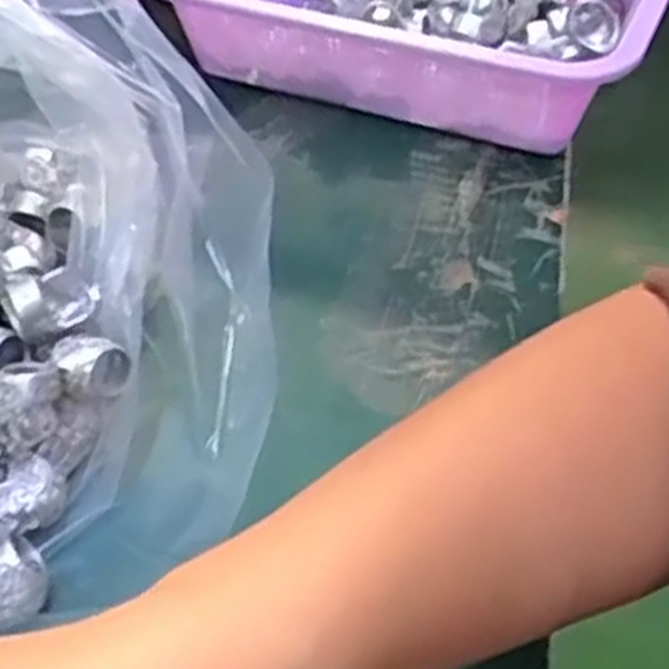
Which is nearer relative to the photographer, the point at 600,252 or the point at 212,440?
the point at 212,440

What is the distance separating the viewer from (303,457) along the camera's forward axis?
40.4cm

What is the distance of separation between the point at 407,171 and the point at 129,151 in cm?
16.9

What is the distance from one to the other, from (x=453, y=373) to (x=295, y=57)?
195 millimetres

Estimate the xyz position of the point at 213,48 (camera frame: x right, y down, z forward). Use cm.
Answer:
(-6.5, -15.5, 54.0)

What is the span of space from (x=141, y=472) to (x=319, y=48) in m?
0.23

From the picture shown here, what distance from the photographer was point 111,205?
41.0 cm

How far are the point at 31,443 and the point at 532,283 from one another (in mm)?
233

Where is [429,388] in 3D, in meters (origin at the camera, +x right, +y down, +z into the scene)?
(0.040, 0.023, 0.429)

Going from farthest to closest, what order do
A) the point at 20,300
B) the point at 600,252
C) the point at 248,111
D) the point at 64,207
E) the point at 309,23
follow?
the point at 600,252 → the point at 248,111 → the point at 309,23 → the point at 64,207 → the point at 20,300

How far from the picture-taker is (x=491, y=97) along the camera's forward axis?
490 millimetres

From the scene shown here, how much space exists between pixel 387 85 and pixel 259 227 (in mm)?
156

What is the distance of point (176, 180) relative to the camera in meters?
0.40

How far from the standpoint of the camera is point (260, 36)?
51.4 centimetres

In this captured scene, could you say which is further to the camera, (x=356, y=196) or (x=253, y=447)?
(x=356, y=196)

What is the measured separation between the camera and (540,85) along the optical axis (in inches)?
18.42

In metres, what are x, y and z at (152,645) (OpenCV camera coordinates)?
(-0.039, 0.067, 0.219)

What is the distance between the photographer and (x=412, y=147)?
0.53m

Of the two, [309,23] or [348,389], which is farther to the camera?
[309,23]

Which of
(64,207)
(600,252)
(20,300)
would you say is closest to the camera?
(20,300)

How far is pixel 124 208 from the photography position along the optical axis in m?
0.41

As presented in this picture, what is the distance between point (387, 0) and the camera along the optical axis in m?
0.54

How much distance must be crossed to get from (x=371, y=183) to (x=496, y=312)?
104 mm
